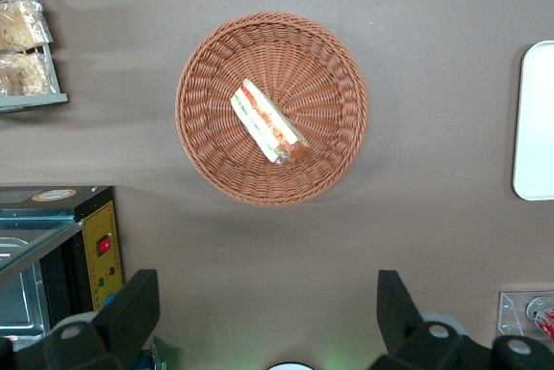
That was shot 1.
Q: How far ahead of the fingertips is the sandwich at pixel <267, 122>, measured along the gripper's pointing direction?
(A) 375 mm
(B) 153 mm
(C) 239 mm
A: (A) 375 mm
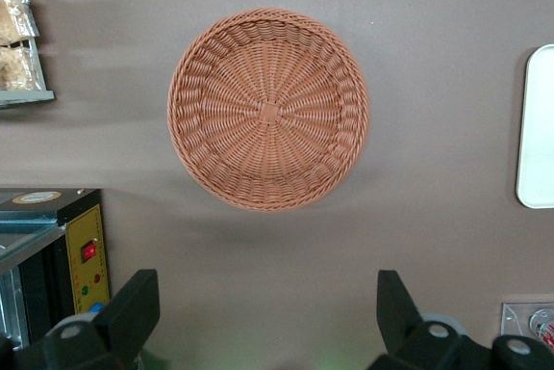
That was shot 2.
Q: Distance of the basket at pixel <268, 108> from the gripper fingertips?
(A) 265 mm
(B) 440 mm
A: (B) 440 mm
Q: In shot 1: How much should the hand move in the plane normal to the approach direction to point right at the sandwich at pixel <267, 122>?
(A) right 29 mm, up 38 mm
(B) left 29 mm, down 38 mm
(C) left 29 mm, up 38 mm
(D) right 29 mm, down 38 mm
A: (C) left 29 mm, up 38 mm
